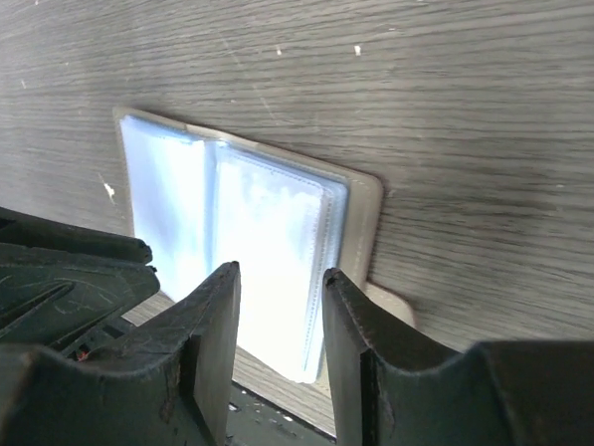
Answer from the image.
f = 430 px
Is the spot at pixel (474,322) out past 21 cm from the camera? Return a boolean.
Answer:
false
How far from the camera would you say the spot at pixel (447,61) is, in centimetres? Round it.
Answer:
~13 cm
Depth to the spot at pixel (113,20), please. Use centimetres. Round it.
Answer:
~22 cm
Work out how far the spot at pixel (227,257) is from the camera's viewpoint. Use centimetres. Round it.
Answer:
~20 cm
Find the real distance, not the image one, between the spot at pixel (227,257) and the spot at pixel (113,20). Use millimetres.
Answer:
~140 mm
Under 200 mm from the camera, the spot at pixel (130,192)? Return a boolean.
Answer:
false
